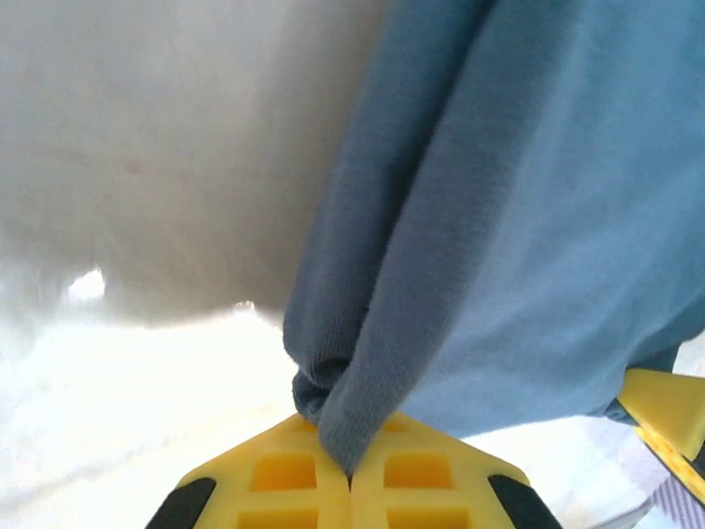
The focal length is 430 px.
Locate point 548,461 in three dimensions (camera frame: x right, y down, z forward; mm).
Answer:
(130, 126, 276)

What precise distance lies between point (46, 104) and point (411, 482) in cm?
8.3

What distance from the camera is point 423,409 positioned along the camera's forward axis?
0.14 metres

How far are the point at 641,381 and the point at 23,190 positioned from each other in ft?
0.75

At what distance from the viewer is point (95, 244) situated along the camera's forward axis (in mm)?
78

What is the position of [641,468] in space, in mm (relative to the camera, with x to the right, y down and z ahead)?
(305, 209, 442)

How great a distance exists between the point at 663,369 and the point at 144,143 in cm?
23.2

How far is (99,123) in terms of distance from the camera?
0.226 feet

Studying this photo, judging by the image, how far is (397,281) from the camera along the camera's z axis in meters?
0.08

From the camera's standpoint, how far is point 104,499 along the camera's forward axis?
0.11m

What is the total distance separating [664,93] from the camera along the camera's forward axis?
12.5 cm

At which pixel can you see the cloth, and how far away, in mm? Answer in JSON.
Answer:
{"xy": [474, 220], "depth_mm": 75}

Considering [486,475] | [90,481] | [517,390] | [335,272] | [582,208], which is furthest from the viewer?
[517,390]

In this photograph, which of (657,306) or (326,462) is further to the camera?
(657,306)

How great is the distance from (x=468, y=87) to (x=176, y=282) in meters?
0.07

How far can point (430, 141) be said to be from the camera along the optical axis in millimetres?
84

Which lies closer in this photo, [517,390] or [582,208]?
[582,208]

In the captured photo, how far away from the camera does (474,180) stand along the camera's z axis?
0.08 meters
